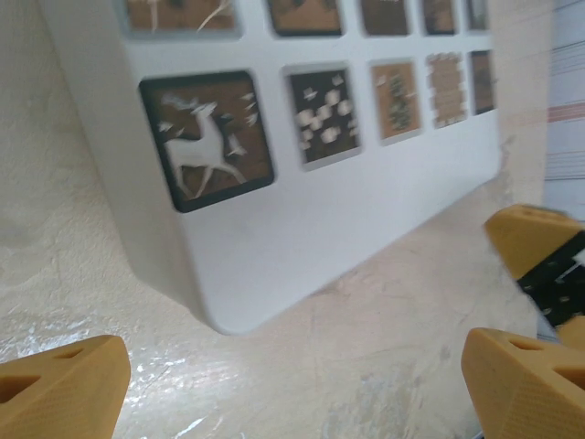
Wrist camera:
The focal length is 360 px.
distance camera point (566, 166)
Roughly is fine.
Point (566, 166) lies at roughly 63 cm from the camera.

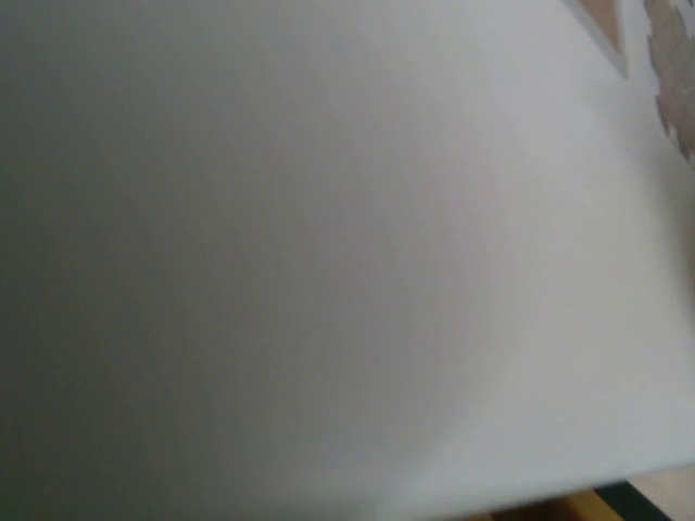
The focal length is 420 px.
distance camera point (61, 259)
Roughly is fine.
Point (61, 259) lies at roughly 3 cm from the camera.

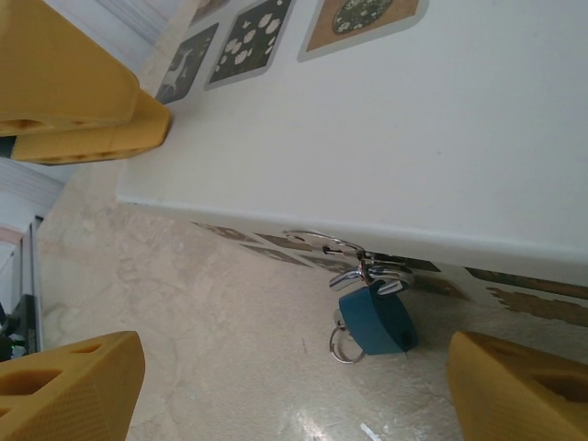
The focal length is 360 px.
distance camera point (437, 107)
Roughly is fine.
Point (437, 107) lies at roughly 7 cm from the camera.

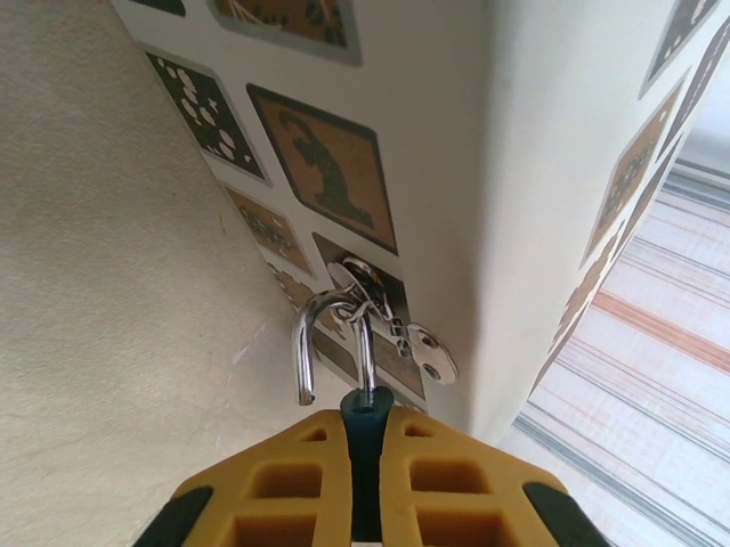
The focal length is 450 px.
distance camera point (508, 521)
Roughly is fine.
Point (508, 521) lies at roughly 6 cm from the camera.

